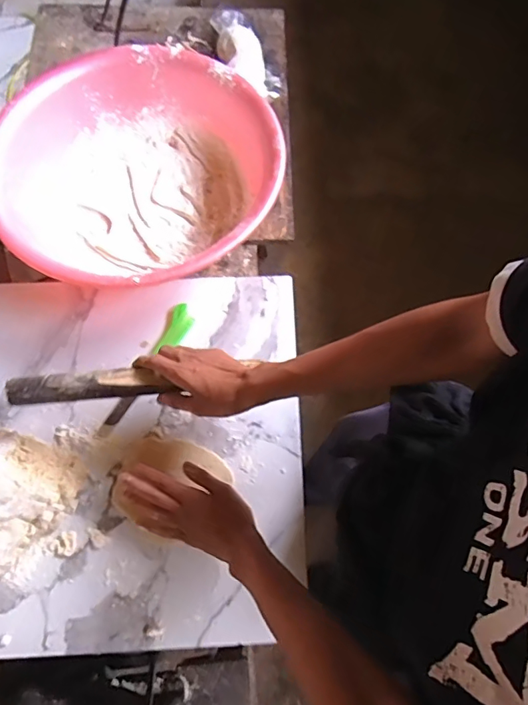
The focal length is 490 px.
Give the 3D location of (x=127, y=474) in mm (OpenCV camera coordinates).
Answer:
(-169, 151, 615)

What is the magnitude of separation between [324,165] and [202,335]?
1.402 metres

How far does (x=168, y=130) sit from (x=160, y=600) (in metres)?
0.729

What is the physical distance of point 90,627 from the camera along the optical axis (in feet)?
1.957

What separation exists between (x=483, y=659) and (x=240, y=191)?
2.279ft

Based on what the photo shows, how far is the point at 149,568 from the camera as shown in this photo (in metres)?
0.619

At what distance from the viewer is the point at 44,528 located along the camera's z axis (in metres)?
0.614

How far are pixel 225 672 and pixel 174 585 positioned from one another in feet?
0.902

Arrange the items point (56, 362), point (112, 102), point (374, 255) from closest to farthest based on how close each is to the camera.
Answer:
point (56, 362), point (112, 102), point (374, 255)

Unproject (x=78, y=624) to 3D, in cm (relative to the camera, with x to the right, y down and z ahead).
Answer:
(-22.3, 32.9, 59.8)

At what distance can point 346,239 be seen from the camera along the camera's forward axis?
1.978 m

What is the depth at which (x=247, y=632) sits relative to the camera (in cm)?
58.9

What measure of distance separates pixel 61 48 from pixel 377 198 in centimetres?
134.0

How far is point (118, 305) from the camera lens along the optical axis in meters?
0.756

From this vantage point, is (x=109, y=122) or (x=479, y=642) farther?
(x=109, y=122)

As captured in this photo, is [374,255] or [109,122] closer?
[109,122]

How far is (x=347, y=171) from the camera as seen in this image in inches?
75.57

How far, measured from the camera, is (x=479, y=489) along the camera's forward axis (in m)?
0.386

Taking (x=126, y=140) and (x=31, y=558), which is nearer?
(x=31, y=558)

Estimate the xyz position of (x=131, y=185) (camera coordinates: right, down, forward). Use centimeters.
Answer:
(-21.6, -27.3, 81.3)

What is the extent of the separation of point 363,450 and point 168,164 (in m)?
0.559

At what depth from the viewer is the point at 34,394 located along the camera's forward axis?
584 mm

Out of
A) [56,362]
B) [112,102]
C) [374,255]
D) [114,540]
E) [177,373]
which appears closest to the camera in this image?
[177,373]
